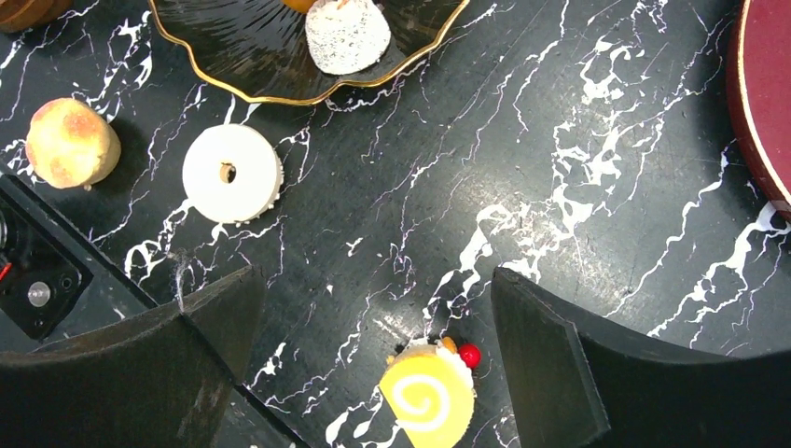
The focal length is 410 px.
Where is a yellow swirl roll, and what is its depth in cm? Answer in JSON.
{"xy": [431, 397], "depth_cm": 23.8}
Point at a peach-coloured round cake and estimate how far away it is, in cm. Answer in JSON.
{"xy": [72, 143], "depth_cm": 29.1}
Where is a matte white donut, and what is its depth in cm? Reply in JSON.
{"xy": [231, 174], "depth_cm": 29.3}
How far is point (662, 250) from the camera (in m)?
0.25
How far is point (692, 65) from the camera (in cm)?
25.8
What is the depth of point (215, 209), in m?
0.28
